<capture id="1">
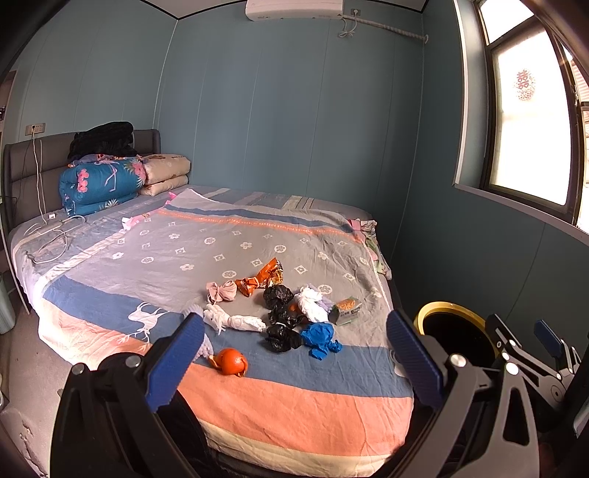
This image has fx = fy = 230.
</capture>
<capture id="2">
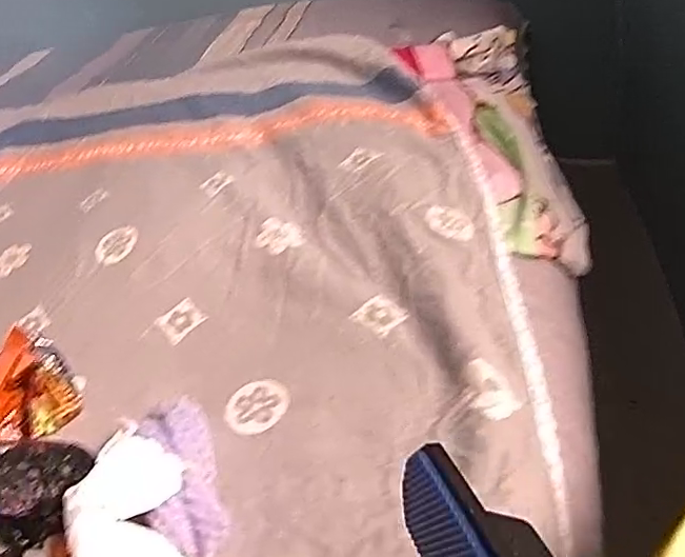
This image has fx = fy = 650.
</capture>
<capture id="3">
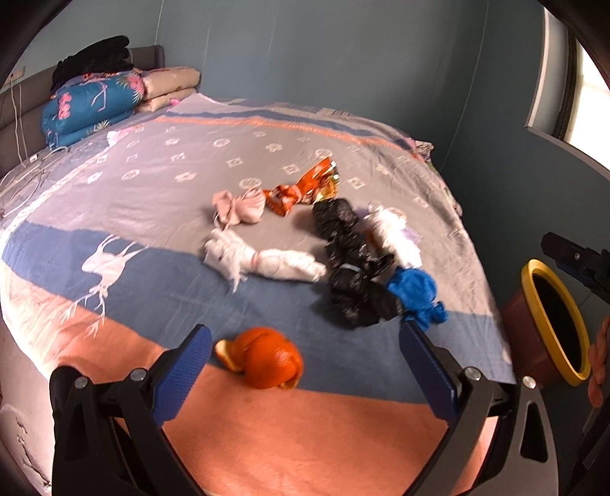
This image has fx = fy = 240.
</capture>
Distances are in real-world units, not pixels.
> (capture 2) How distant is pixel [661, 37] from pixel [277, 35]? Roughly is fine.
0.8 m
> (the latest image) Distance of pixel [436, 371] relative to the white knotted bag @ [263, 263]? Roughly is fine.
0.2 m
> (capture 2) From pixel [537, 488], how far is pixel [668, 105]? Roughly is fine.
1.1 m
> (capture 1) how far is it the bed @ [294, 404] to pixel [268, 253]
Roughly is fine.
0.6 m
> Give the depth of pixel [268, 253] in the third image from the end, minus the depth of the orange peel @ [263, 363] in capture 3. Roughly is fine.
0.6 m
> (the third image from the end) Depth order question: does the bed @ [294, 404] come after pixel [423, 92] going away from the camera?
no
